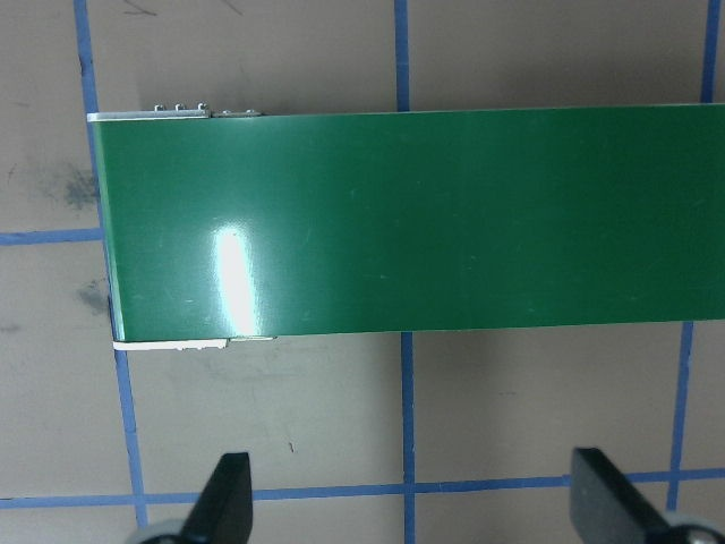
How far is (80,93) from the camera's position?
40.6 cm

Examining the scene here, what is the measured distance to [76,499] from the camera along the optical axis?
1.528ft

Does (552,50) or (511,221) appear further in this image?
(552,50)

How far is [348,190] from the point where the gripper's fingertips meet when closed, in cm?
22.9

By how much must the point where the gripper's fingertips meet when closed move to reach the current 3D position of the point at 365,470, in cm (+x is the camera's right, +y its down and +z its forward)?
(-1.4, 11.9, 30.6)

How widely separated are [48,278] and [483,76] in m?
0.39

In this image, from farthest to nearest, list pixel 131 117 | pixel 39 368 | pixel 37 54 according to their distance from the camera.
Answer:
pixel 39 368
pixel 37 54
pixel 131 117

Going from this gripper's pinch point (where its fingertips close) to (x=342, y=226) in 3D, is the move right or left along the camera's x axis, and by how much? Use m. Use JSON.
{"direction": "left", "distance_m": 0.029}

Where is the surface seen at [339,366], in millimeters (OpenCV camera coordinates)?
(-24, 82, 449)

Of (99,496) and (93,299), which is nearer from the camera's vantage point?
(93,299)

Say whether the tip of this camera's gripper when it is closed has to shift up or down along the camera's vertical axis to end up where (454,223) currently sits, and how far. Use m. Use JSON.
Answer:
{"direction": "up", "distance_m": 0.091}

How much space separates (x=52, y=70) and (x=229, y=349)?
25.8cm

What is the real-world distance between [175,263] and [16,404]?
22.5cm

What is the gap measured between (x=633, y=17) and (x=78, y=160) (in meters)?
0.45

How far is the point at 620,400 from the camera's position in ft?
1.51

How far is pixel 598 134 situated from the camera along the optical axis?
0.36 m

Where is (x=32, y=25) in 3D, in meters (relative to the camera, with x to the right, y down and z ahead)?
(-0.256, -0.187, 0.397)

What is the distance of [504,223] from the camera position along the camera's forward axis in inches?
14.35

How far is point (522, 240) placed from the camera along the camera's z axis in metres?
0.37

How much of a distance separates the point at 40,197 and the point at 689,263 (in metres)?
0.50

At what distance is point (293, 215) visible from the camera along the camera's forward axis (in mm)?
359

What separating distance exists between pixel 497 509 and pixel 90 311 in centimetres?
39.7

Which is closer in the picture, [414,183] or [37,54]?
[414,183]

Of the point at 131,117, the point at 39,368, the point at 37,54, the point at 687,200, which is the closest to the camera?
the point at 131,117

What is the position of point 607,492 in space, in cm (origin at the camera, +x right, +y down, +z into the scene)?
(5.6, 5.2, 12.2)

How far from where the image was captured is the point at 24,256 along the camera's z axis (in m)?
0.43

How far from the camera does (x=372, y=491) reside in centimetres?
47.0
